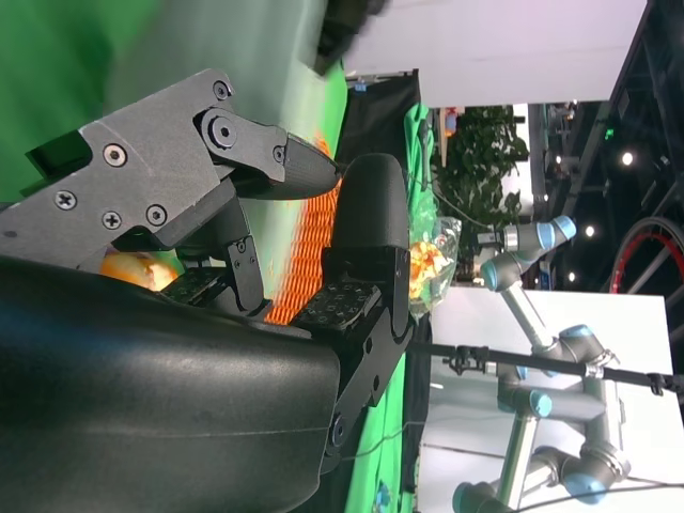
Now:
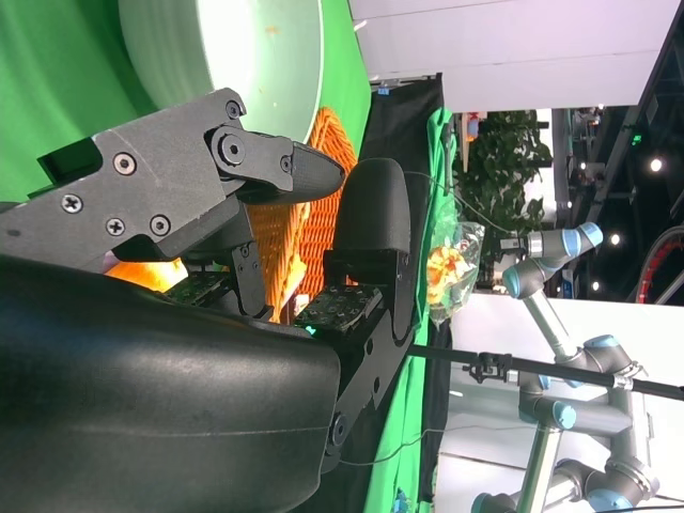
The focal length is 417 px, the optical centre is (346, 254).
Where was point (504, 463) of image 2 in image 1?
[484, 452]
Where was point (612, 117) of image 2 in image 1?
[586, 111]
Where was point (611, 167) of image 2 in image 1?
[585, 160]
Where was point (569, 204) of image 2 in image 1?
[545, 197]
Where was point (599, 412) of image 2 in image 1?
[573, 399]
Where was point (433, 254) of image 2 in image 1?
[412, 250]
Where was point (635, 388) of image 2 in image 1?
[606, 376]
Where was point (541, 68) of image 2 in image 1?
[516, 64]
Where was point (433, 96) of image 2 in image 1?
[410, 92]
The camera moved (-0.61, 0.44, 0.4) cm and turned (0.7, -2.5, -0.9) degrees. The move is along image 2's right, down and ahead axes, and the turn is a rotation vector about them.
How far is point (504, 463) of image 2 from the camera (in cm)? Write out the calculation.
Same point in image 1: (484, 452)
Lens distortion: small
Without the rotation = (484, 452) rotated by (-0.7, 2.5, 0.9) degrees = (502, 464)
Parallax in x = 502 − 504 = -2 px, too small to triangulate
Depth ≈ 175.7 cm
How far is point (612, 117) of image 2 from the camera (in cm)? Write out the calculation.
Same point in image 1: (586, 111)
Lens distortion: small
Without the rotation = (586, 111) rotated by (-0.7, 2.5, 0.9) degrees = (612, 117)
Parallax in x = 612 − 612 = 0 px, too small to triangulate
Depth ≈ 481.9 cm
